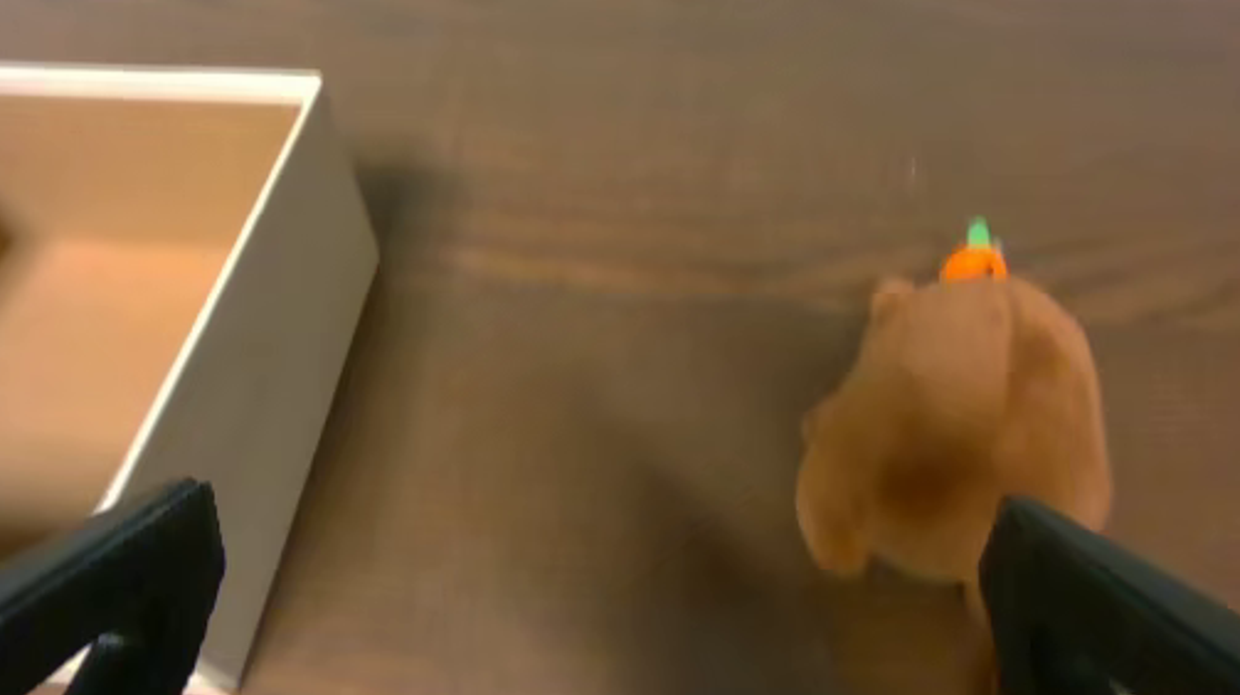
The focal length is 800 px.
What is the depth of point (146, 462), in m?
0.195
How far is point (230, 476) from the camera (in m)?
0.237
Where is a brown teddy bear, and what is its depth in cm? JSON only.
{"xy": [955, 425], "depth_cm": 22.1}
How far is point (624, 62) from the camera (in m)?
0.455
